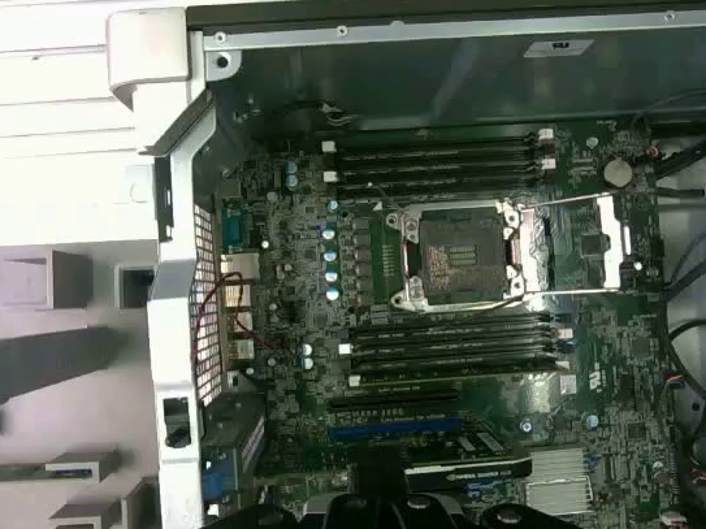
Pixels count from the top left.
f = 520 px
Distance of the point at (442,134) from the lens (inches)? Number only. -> 14.4
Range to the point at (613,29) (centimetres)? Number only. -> 21.8
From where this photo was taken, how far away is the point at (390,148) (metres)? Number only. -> 0.362
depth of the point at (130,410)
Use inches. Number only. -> 14.2
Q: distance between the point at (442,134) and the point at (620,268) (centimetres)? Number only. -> 14.7
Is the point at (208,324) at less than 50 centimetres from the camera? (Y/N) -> Y
